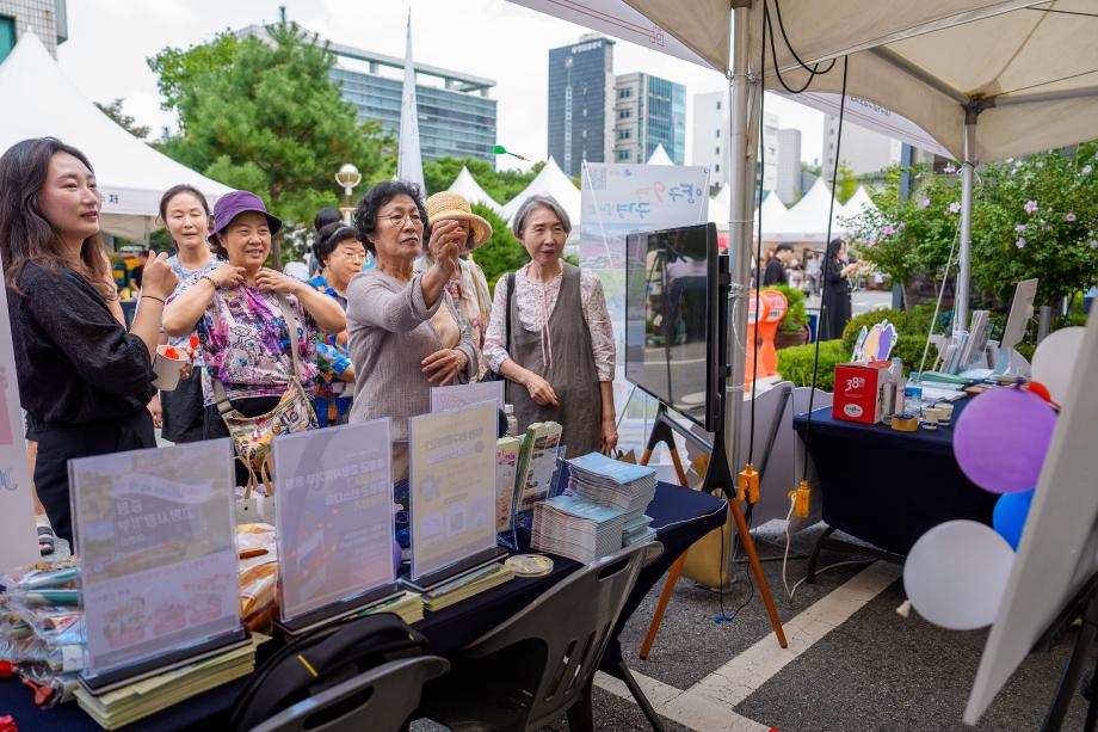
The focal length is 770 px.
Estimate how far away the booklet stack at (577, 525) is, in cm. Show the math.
Opposite edges: (533, 516), (622, 544)
Actual size ≈ 22.3 cm
Size in pixels = √((622 − 533)² + (544 − 516)²) = 93 px
Distance from the camera = focal length × actual size / size in pixels = 770 × 22.3 / 93 = 184.6 cm
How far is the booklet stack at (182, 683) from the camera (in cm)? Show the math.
Opposite edges: (73, 691), (268, 639)
Actual size ≈ 31.0 cm
Size in pixels = √((268 − 73)² + (691 − 639)²) = 202 px
Distance from the camera = focal length × actual size / size in pixels = 770 × 31.0 / 202 = 118.2 cm
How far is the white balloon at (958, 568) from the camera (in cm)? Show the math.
Opposite edges: (902, 573), (1010, 573)
Actual size ≈ 13.9 cm
Size in pixels = 1010 − 902 = 108 px
Distance from the camera = focal length × actual size / size in pixels = 770 × 13.9 / 108 = 99.1 cm
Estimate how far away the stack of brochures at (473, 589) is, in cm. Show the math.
Opposite edges: (423, 605), (512, 568)
Actual size ≈ 20.0 cm
Size in pixels = √((512 − 423)² + (605 − 568)²) = 96 px
Distance from the camera = focal length × actual size / size in pixels = 770 × 20.0 / 96 = 160.4 cm
